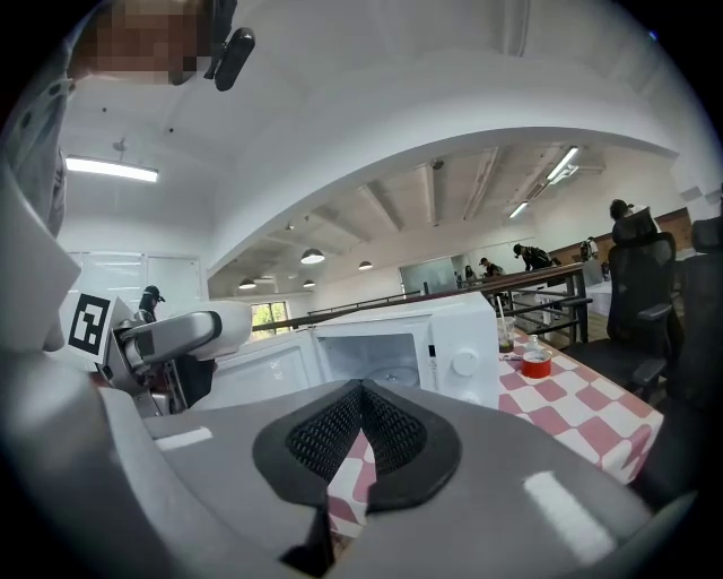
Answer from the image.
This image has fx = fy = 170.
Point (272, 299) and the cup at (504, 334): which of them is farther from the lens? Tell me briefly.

Point (272, 299) is further away.

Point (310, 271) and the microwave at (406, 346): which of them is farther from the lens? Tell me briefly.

Point (310, 271) is further away.

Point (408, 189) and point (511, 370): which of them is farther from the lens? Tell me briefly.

Point (408, 189) is further away.

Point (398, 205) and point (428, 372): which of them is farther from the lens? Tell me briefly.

Point (398, 205) is further away.

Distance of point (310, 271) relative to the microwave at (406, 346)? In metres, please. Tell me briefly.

Estimated: 6.27 metres.

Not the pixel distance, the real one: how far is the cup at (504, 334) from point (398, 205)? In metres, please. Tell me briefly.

5.09 metres

